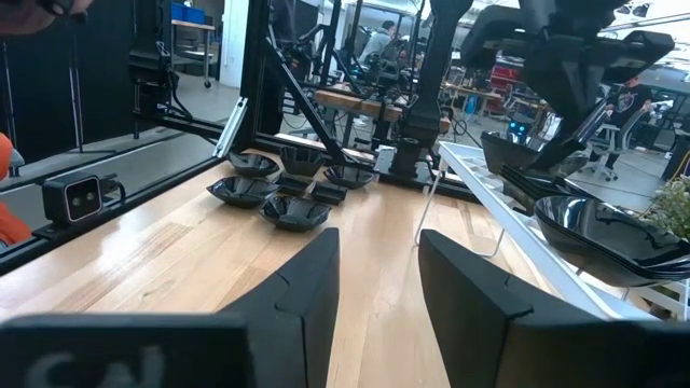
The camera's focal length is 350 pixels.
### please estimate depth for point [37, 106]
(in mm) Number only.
2080

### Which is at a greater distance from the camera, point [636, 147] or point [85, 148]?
point [636, 147]

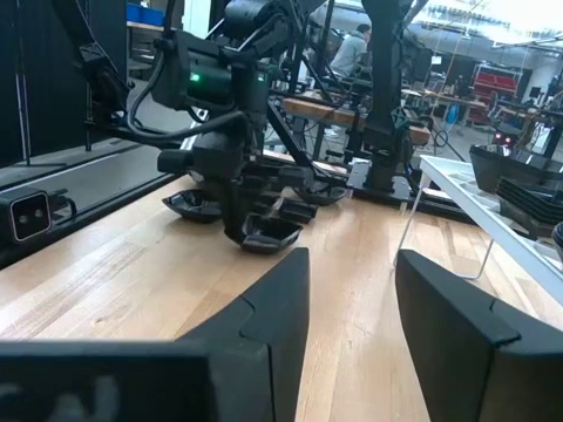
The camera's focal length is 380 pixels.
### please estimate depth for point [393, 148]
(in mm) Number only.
687

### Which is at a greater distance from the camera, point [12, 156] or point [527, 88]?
point [527, 88]

